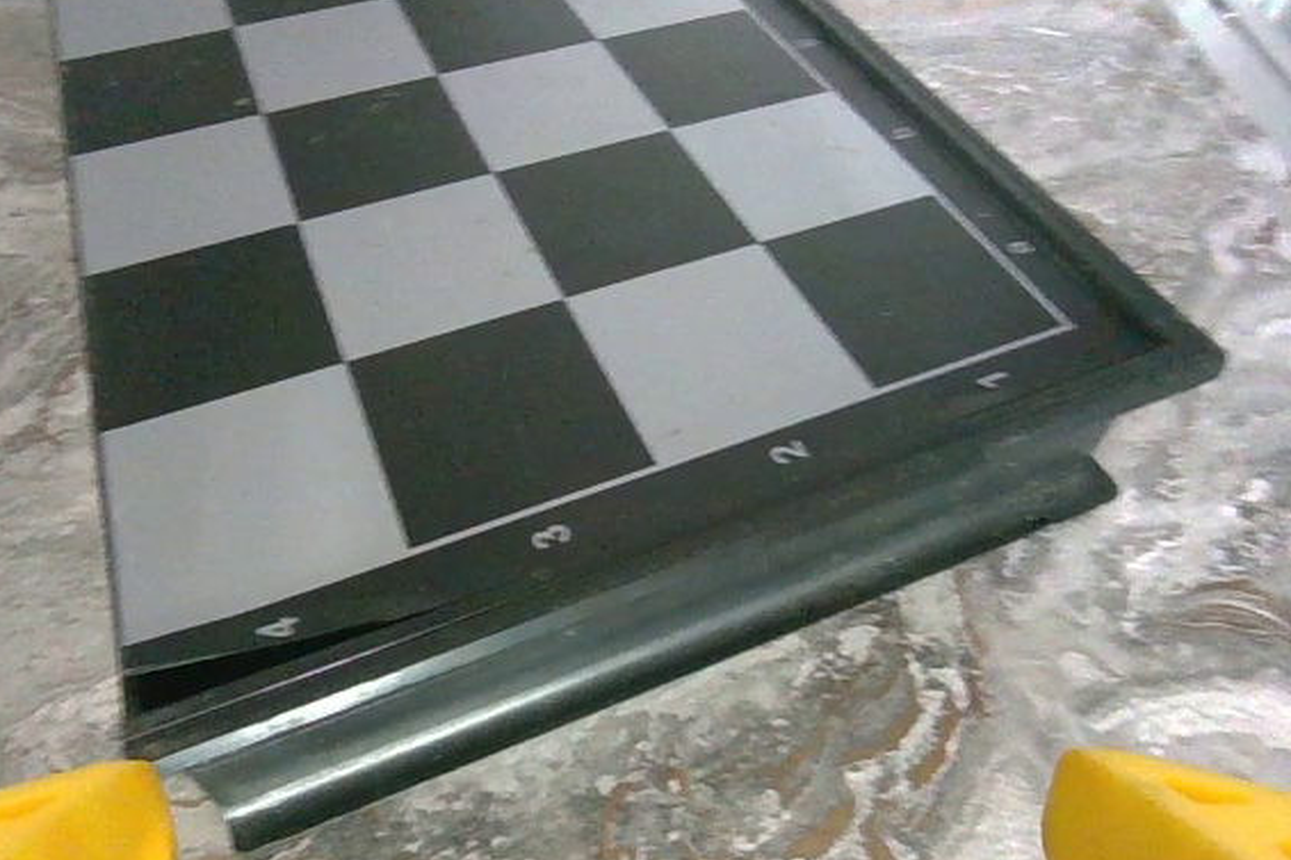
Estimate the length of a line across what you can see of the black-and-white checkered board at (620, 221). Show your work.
True size ≈ 16.3 cm
Edge pixels: (86, 282), (929, 186)
Size in pixels = √((929 − 86)² + (282 − 186)²) = 848 px
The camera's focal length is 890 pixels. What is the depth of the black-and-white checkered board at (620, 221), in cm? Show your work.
Depth = focal length × true size ÷ size in pixels = 890 × 16.3 ÷ 848 = 17.1 cm
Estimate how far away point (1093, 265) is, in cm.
16.2
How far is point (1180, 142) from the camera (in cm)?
25.8
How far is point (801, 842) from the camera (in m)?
0.144
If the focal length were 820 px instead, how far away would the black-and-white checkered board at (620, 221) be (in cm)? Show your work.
Depth = focal length × true size ÷ size in pixels = 820 × 16.3 ÷ 848 = 15.8 cm
